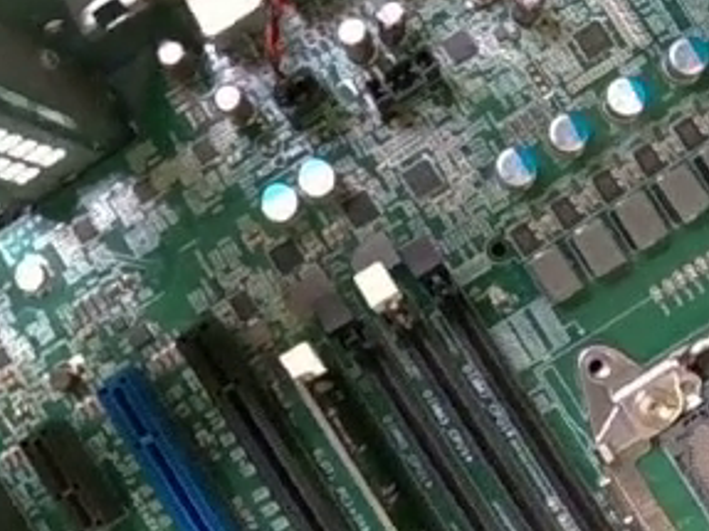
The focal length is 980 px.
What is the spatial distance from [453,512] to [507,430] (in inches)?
0.82

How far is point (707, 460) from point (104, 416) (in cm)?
13.0

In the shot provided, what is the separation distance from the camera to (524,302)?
206 millimetres

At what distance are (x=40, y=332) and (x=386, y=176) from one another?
0.274ft

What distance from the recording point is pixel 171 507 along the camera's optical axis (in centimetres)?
20.1

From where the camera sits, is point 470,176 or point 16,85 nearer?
point 16,85

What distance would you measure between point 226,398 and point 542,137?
8.6cm

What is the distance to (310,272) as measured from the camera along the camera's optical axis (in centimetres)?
21.1

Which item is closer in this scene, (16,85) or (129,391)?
(16,85)

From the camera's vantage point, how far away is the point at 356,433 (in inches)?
8.09

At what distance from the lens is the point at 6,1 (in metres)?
0.178

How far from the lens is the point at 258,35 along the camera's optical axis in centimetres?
21.4

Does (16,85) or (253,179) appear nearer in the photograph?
(16,85)

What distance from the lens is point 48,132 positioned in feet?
0.615

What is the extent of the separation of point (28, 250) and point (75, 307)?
0.66 inches

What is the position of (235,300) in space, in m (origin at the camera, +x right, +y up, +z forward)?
(-0.025, -0.008, 0.213)

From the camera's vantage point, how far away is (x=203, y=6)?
0.655ft

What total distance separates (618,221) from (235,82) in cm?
8.7

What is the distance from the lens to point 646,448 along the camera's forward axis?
0.200 metres

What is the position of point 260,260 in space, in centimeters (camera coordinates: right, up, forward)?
(-2.0, 0.1, 21.3)

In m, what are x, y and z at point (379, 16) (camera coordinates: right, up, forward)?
(0.005, 0.050, 0.199)
